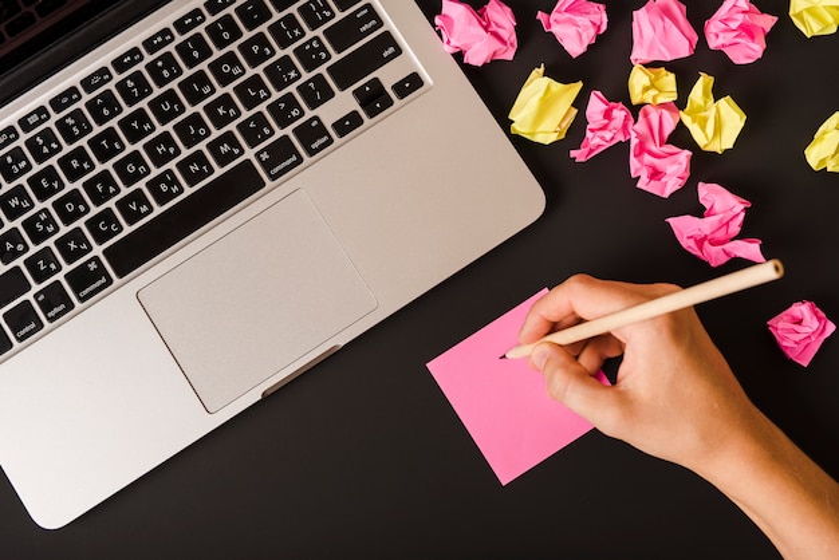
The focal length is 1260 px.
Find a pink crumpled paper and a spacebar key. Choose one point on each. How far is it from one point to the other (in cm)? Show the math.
Pink crumpled paper: pixel (716, 228), depth ≈ 69.2 cm
Spacebar key: pixel (184, 219), depth ≈ 68.1 cm
Gap in the image plane ≈ 29.0 cm
Depth gap = 69.2 − 68.1 = 1.1 cm
Straight-line distance = √(gap in the image plane² + depth gap²) = √(29.0² + 1.1²) = 29.0 cm
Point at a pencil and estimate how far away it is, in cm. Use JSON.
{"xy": [660, 307], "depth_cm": 56.3}
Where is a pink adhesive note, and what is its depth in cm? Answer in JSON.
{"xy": [505, 398], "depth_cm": 69.8}
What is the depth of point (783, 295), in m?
0.70
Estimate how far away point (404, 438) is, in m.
0.70
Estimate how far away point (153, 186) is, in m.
0.68
